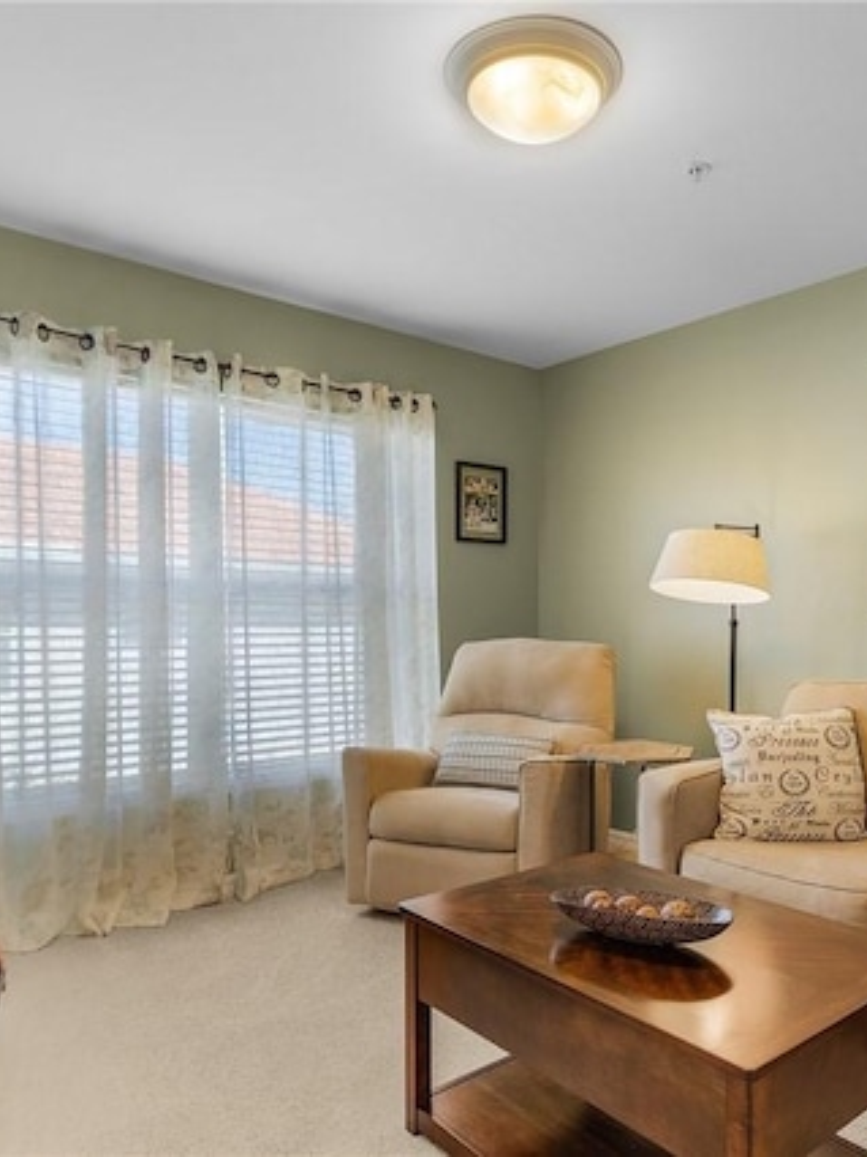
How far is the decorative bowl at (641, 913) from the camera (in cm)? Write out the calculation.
Opposite edges: (553, 905), (733, 922)
True span ≈ 33.8 cm
Span in the image = √((733 − 553)² + (922 − 905)²) = 181 px
Focal length ≈ 860 px
Depth = focal length × true span ÷ span in the image = 860 × 33.8 ÷ 181 = 160.6 cm
